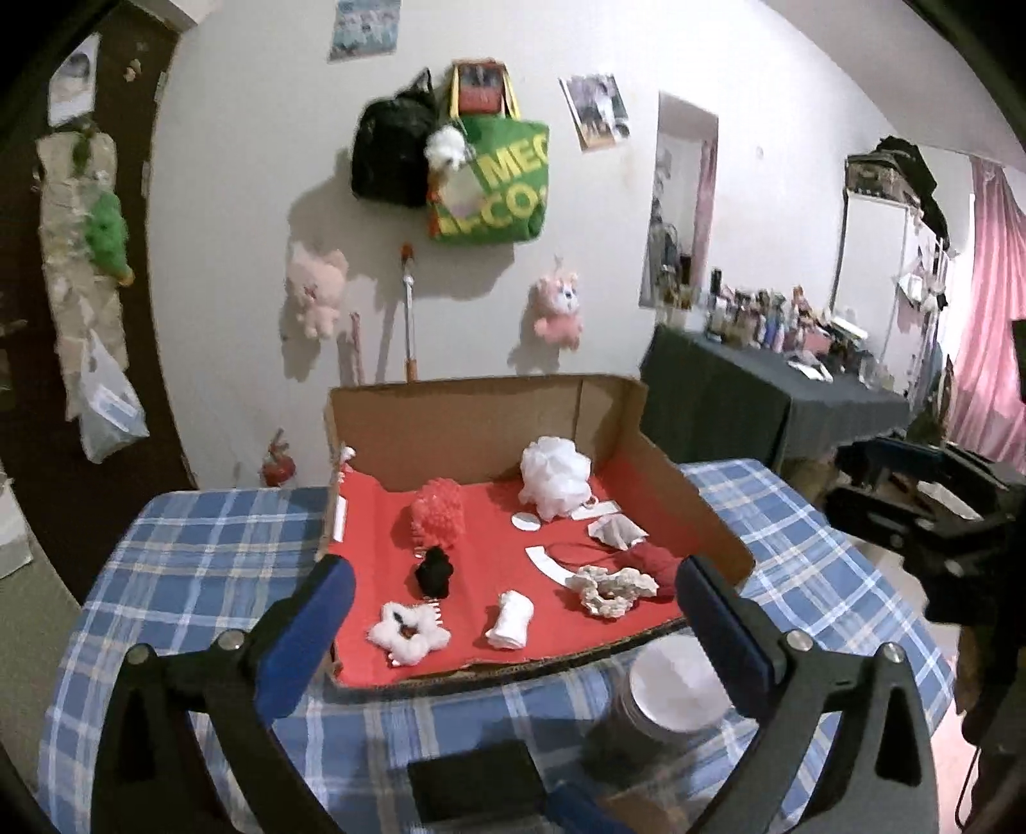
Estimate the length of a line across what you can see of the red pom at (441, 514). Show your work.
Physical size ≈ 4.9 cm
Endpoints: (412, 516), (463, 513)
Size in pixels = sqrt((463 - 412)^2 + (516 - 513)^2) = 51 px
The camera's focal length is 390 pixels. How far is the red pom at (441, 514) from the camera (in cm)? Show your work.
Depth = focal length * physical size / size in pixels = 390 * 4.9 / 51 = 37.5 cm
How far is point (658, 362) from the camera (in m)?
1.382
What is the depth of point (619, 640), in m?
0.260
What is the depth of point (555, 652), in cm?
28.8
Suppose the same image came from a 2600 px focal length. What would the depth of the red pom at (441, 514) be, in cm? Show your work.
Depth = focal length * physical size / size in pixels = 2600 * 4.9 / 51 = 249.8 cm
